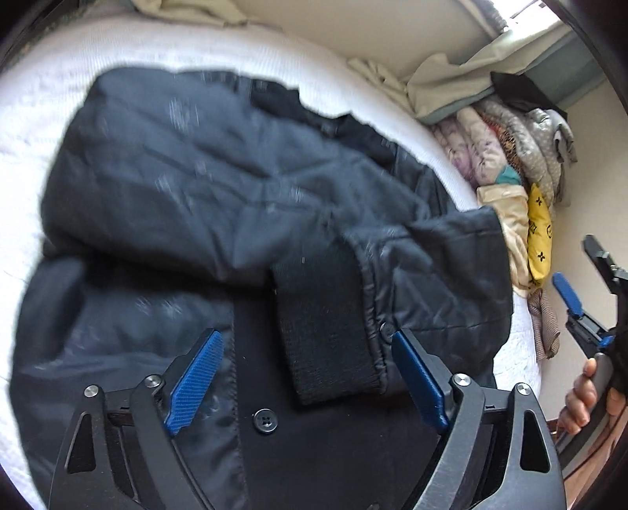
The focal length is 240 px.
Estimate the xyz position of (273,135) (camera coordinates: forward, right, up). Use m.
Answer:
(0.182, -0.027, 0.111)

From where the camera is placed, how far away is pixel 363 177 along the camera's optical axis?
0.721 ft

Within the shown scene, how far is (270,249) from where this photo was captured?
5.69 inches

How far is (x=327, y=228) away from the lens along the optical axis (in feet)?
0.57

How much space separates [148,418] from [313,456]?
106mm

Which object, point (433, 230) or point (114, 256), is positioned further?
point (433, 230)

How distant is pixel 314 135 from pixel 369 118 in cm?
28.9

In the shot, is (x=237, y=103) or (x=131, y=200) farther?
(x=237, y=103)

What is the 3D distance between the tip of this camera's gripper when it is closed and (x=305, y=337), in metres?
0.009

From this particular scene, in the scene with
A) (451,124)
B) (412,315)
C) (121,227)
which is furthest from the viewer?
(451,124)

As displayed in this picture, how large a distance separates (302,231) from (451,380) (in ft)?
0.41

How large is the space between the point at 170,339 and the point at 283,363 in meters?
0.07

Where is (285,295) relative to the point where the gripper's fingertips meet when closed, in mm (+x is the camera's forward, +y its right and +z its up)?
(11, -11, 18)

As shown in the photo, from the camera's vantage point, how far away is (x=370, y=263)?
0.526ft

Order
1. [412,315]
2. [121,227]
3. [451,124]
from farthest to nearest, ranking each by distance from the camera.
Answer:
[451,124] → [412,315] → [121,227]

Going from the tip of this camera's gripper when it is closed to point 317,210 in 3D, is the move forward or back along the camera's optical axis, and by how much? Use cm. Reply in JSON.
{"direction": "forward", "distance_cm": 4.6}

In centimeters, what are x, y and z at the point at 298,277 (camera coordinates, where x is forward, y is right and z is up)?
(14.6, -0.4, -0.7)

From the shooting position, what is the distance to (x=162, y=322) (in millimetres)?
107

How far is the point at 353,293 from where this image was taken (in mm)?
152

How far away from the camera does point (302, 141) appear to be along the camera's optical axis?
0.640ft

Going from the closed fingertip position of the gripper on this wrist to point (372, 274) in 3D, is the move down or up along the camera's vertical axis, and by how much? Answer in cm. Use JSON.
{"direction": "up", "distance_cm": 3.0}

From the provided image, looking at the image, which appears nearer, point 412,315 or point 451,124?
point 412,315

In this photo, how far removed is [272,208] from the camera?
0.16 metres

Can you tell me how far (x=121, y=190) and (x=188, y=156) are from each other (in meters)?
0.05

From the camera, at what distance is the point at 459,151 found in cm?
56.7

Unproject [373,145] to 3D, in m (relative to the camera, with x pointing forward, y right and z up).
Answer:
(0.292, 0.093, 0.165)
